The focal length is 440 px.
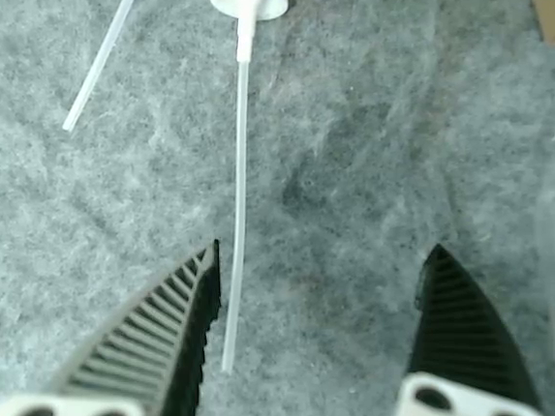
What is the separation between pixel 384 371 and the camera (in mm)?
127

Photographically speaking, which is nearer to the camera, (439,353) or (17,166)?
(439,353)

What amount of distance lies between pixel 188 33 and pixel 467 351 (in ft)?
0.379

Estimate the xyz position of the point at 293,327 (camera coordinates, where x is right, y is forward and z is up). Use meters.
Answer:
(0.005, 0.130, -0.036)

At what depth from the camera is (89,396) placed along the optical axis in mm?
76

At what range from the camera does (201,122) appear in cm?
13.4

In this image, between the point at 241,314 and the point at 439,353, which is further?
the point at 241,314

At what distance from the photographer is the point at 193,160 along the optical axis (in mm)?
134

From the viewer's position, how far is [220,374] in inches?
5.26

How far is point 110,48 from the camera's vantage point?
138 mm

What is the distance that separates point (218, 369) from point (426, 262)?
6.9 centimetres

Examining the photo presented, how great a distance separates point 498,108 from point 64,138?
5.18 inches

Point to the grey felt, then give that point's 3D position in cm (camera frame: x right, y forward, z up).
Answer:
(374, 117), at (2.8, 12.7, 2.6)

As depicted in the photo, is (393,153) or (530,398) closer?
(530,398)

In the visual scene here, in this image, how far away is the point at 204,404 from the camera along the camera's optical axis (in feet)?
0.441

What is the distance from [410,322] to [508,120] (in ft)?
0.206

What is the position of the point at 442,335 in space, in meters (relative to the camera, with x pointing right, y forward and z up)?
(0.033, 0.089, -0.025)

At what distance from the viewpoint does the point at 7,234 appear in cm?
14.3
